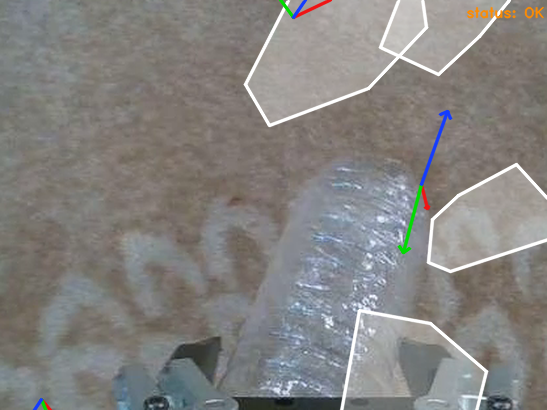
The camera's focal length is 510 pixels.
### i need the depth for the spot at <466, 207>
Around 28.8 centimeters

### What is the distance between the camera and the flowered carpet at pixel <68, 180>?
Around 27.8 centimeters

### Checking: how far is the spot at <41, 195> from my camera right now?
Around 27.1 centimeters

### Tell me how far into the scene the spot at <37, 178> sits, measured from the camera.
Around 27.7 centimeters

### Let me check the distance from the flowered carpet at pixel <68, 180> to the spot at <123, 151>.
Around 3.4 centimeters

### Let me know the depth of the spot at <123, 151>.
Around 29.3 centimeters

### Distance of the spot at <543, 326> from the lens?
Around 24.8 centimeters

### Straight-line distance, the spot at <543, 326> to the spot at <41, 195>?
Around 26.5 centimeters

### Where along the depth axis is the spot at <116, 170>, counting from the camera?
Around 28.4 centimeters

